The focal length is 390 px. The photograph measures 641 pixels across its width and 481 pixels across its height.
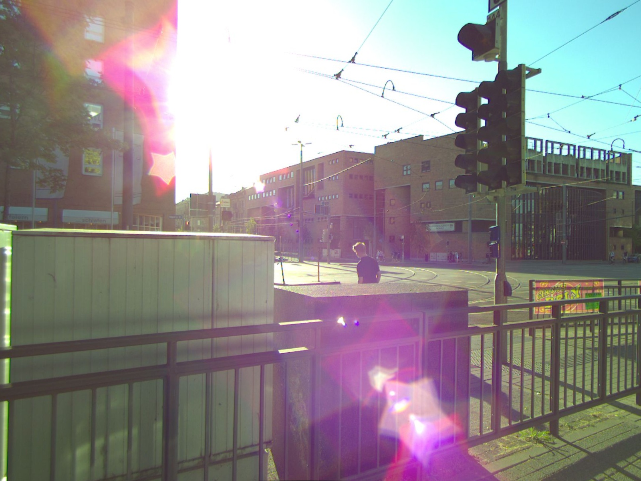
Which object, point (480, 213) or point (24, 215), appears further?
point (480, 213)

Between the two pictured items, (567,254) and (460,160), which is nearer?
(460,160)

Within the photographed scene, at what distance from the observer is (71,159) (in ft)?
79.2

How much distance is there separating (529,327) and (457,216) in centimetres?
5964

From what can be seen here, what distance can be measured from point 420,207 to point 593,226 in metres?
30.9

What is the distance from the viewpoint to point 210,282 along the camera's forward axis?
57.8 ft

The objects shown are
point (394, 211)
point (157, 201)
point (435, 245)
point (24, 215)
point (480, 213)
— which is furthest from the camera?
point (394, 211)

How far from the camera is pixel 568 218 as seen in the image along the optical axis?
222 ft

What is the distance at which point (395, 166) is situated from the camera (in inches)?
2910

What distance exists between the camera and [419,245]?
69.8 meters

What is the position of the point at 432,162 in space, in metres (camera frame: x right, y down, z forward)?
(18.98, -12.70, 68.28)

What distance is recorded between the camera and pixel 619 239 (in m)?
78.2

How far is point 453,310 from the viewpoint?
10.2m

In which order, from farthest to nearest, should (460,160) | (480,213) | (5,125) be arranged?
(480,213), (5,125), (460,160)

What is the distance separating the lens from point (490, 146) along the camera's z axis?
192 inches

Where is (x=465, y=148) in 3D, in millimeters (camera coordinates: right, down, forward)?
(1979, -1198, 5476)

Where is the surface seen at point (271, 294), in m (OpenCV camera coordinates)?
(-1.61, 1.70, 12.76)

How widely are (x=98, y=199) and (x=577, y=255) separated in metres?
72.5

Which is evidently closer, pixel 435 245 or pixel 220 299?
pixel 220 299

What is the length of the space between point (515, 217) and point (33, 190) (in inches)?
2621

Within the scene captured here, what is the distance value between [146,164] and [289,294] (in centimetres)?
1846

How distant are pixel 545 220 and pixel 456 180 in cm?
7031

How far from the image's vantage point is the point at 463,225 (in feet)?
210
